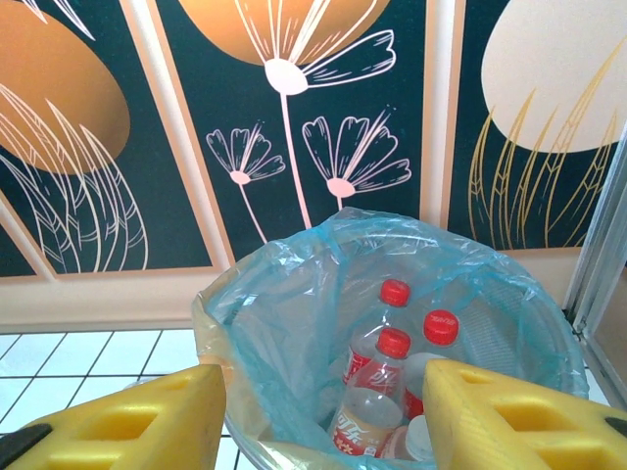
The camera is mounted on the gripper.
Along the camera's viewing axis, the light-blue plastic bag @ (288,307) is 36.5 centimeters out.
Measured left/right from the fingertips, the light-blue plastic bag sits 2.6 centimeters left.
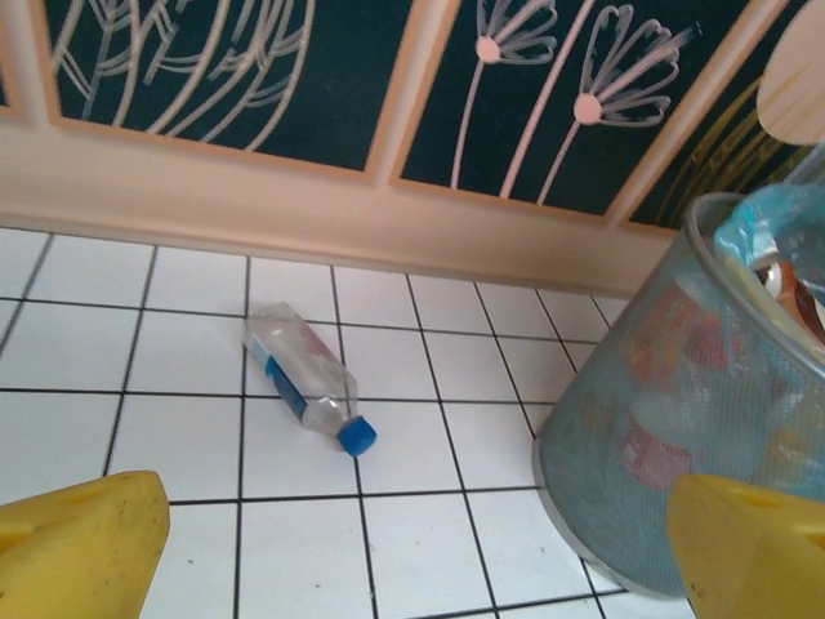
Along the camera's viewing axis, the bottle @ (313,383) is 44.8 centimeters out.
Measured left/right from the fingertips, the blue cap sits 4.9 centimeters left.
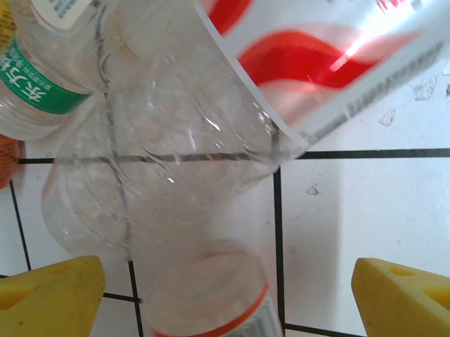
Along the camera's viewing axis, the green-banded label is 12.4 centimeters out.
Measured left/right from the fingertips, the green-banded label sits 9.2 centimeters left.
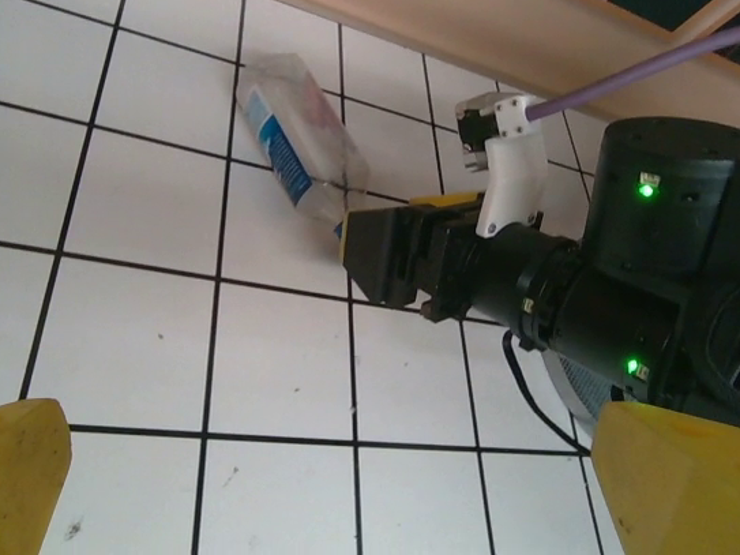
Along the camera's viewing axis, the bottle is 38.5 centimeters out.
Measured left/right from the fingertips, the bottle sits 1.1 centimeters left.
